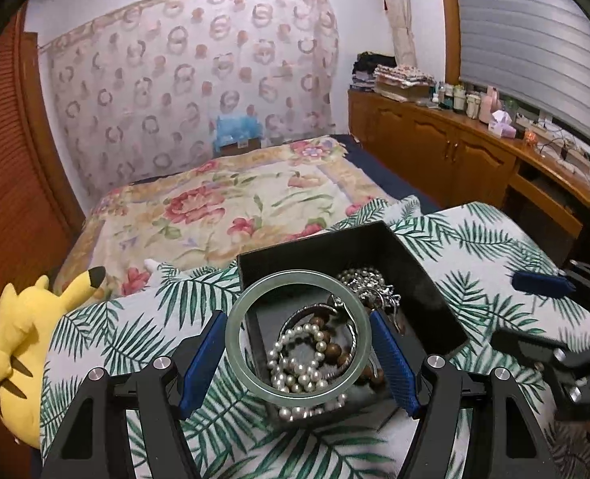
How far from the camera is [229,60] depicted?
143.4 centimetres

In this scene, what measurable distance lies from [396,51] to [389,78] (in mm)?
455

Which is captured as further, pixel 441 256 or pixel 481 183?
pixel 481 183

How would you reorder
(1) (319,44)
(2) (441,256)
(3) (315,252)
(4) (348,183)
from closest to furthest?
(3) (315,252)
(2) (441,256)
(4) (348,183)
(1) (319,44)

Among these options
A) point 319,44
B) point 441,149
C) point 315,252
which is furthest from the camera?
point 319,44

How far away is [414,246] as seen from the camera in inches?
10.19

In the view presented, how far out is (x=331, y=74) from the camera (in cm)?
170.4

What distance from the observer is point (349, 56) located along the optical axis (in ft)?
5.377

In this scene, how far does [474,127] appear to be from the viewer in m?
0.921

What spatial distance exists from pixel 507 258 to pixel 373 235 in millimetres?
204

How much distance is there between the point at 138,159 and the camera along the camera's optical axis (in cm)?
160.0

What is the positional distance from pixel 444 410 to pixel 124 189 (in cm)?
143.8

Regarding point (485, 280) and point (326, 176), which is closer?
point (485, 280)

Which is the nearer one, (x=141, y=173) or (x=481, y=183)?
(x=481, y=183)

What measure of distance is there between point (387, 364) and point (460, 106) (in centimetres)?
177.3

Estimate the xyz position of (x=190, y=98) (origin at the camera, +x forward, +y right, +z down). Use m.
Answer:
(1.508, -0.780, -1.055)

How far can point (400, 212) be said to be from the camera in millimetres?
768

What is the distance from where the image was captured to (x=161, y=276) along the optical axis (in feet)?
1.683

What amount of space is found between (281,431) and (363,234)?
170 millimetres

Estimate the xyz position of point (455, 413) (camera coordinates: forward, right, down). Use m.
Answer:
(0.044, 0.044, 0.048)

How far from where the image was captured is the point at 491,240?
9.96 inches

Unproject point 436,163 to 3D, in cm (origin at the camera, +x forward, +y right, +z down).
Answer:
(124.5, 83.5, -46.3)

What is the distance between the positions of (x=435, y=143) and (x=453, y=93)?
485 millimetres
